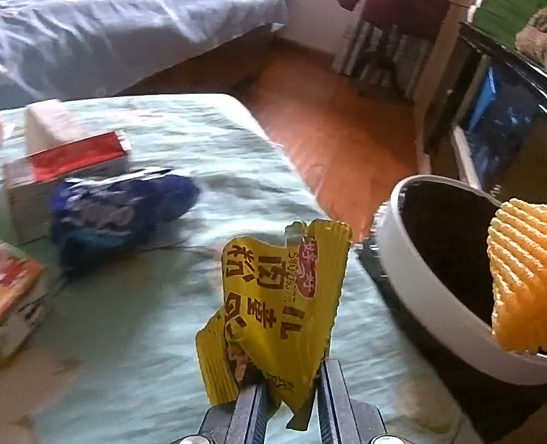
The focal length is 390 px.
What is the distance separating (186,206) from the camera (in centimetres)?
25.1

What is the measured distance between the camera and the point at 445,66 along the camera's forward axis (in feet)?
5.170

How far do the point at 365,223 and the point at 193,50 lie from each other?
725 millimetres

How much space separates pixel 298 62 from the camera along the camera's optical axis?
2.370 meters

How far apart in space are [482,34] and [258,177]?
116.2 centimetres

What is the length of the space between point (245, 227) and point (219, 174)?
0.062 meters

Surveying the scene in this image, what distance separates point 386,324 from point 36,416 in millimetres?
202

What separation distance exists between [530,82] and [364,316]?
686 millimetres

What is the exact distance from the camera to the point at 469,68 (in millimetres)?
1118

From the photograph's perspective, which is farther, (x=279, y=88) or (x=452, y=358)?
(x=279, y=88)

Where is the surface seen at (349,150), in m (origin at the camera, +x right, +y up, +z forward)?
(0.301, 0.290, 1.543)

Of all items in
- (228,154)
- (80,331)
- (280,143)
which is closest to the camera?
(80,331)

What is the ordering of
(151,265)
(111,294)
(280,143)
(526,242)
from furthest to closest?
1. (280,143)
2. (151,265)
3. (111,294)
4. (526,242)

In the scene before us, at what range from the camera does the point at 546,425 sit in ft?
1.585

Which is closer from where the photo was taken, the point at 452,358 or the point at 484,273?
the point at 452,358

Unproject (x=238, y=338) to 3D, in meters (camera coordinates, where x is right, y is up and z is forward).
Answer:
(-0.010, -0.032, 0.106)

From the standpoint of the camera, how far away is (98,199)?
201mm

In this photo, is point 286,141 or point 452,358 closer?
point 452,358

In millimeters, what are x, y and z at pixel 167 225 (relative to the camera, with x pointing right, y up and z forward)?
(-70, -2, 256)

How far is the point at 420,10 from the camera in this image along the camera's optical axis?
1.804 meters

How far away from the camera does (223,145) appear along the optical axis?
34.8cm

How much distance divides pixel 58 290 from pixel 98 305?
27mm

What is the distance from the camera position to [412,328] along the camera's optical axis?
228 mm
